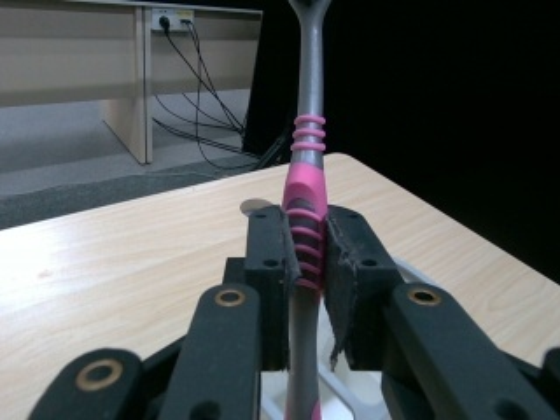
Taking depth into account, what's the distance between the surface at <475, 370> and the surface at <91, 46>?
about 1.601 m
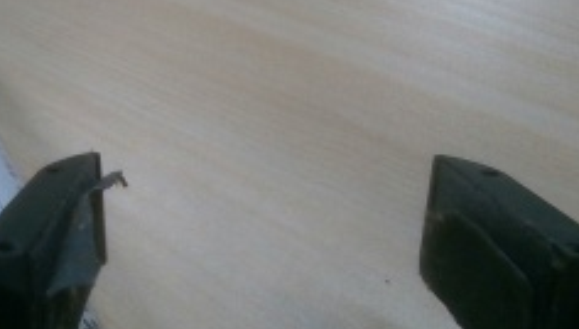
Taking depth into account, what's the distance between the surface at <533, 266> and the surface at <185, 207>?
about 0.103 m
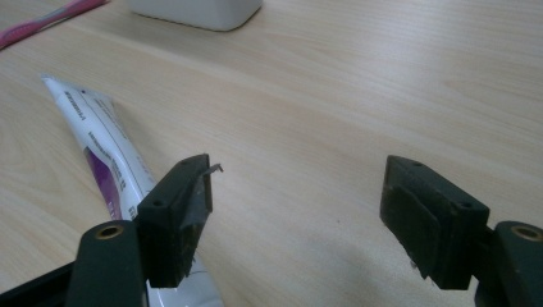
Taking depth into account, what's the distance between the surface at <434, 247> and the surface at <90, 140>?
about 0.161 m
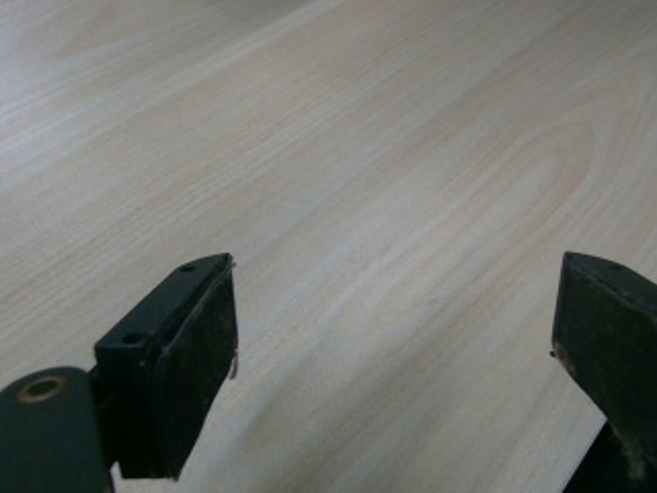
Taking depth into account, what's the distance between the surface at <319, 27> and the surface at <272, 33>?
about 0.022 m
